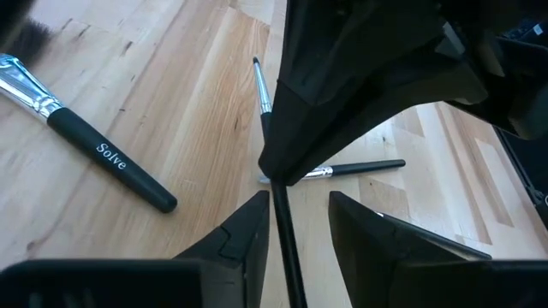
Input: How far am I from the silver ferrule seen at (21, 86), measured at the fingertips? In cm, please.
Output: 15cm.
Input: Work out how far left or right the thin makeup brush seen at (348, 170) is from the claw. In cm, please.
Output: Right by 4cm.
Input: What distance separates the thin makeup brush seen at (348, 170) from the camera? In cm, please.
Output: 20cm.
